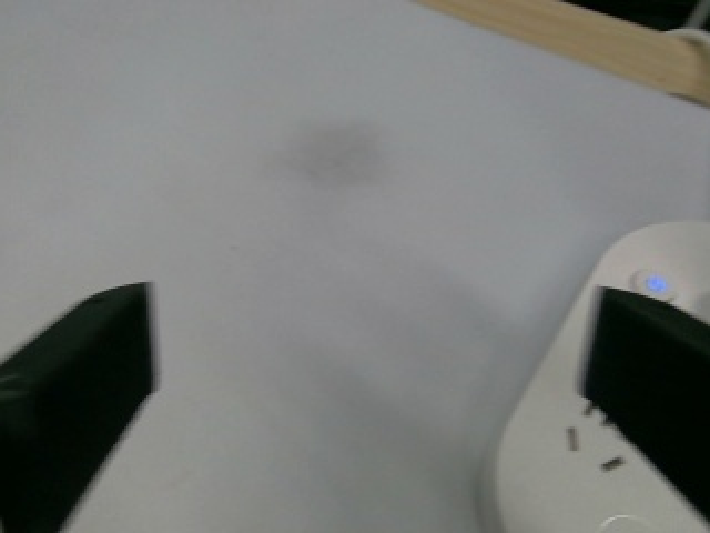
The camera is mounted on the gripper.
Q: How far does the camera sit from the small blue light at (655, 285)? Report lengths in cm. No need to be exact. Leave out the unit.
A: 20
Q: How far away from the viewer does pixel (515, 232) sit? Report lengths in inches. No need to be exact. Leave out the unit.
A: 10
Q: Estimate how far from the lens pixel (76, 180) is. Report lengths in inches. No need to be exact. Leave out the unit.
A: 11
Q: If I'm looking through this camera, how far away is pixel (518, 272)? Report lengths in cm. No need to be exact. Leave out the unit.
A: 24
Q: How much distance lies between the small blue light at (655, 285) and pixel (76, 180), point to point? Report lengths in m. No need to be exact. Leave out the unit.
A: 0.31
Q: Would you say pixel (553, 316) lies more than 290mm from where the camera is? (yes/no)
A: No.
